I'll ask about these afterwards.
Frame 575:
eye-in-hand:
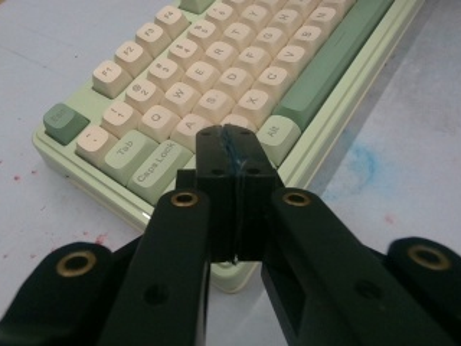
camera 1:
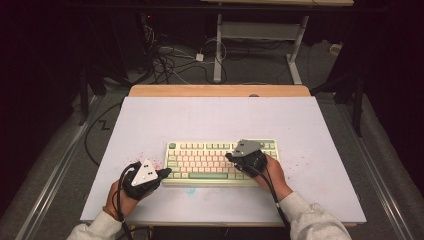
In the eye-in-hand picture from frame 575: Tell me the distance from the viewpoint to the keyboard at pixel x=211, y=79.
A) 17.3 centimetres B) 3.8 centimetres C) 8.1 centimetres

A

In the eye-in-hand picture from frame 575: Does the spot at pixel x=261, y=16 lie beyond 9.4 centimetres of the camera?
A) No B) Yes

B

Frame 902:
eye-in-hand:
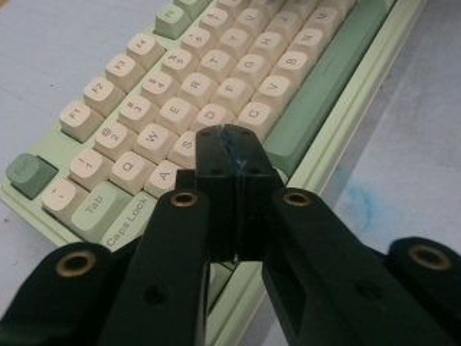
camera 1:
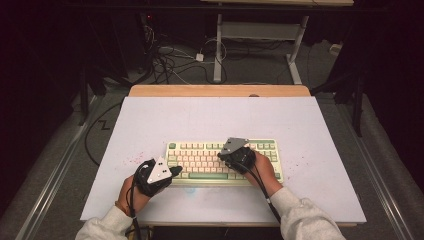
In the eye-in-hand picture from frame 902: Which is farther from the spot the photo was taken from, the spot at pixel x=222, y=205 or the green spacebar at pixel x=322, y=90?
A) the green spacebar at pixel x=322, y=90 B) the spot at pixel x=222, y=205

A

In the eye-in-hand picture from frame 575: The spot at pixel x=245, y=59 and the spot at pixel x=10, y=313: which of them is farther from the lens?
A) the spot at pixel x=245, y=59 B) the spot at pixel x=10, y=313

A

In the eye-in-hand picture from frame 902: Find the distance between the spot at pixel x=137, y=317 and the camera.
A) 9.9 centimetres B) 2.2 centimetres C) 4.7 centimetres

C

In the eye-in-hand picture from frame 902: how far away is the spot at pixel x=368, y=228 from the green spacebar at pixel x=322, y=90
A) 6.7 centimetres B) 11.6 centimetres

A

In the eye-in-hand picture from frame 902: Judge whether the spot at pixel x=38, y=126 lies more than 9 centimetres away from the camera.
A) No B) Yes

B

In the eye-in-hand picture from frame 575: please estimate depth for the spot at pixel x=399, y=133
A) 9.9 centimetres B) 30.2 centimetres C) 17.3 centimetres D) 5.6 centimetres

C

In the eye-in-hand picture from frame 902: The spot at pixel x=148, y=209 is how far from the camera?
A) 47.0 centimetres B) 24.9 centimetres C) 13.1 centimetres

C

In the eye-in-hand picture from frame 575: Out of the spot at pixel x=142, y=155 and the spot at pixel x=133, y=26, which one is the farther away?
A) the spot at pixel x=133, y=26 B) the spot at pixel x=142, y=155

A

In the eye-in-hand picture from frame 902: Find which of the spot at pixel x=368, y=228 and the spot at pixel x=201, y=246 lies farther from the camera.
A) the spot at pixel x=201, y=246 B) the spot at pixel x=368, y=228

B

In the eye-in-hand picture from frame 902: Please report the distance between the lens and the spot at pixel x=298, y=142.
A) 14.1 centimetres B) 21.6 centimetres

A

